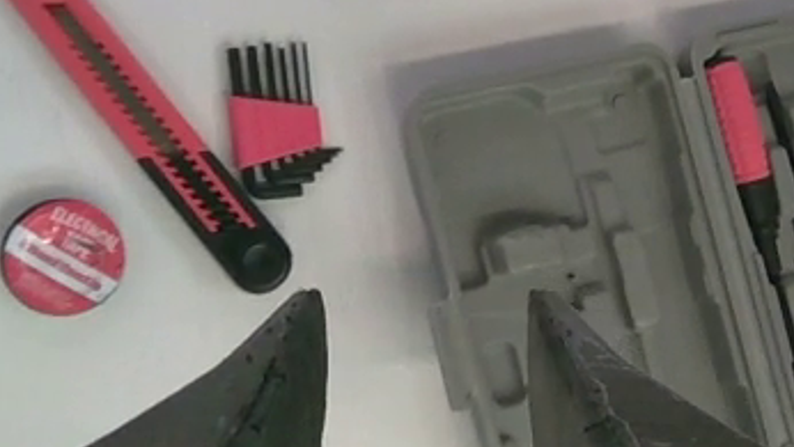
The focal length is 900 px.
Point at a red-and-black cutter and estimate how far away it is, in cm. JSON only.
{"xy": [81, 40], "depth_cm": 33.1}
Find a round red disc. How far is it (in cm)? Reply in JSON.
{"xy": [60, 246], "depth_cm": 32.1}
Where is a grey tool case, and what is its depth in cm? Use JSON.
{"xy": [577, 182], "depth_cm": 37.8}
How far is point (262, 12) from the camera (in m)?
0.360
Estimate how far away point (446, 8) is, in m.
0.380
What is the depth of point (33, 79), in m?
0.335
